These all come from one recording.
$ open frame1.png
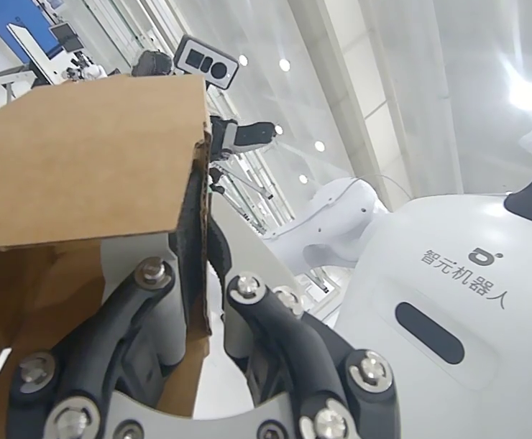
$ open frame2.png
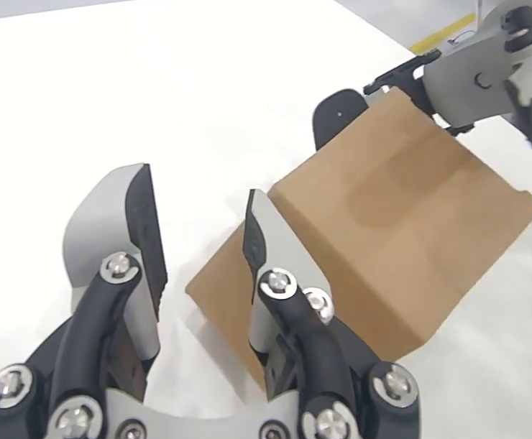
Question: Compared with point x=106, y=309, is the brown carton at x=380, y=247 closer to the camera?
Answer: nope

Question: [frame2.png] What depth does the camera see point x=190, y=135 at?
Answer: Approximately 1.0 ft.

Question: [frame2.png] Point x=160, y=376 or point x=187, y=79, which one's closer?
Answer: The nearer one is point x=160, y=376.

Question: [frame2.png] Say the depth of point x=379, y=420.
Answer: Somewhere near 0.2 ft.

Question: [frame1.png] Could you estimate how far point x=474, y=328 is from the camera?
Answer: I'd estimate 1.0 ft.

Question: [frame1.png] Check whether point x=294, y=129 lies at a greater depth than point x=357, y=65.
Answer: yep

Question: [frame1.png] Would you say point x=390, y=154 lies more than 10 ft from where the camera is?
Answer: yep

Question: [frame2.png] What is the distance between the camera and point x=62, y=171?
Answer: Approximately 0.7 ft.

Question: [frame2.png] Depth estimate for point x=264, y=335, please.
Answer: Point x=264, y=335 sits about 0.3 ft away.

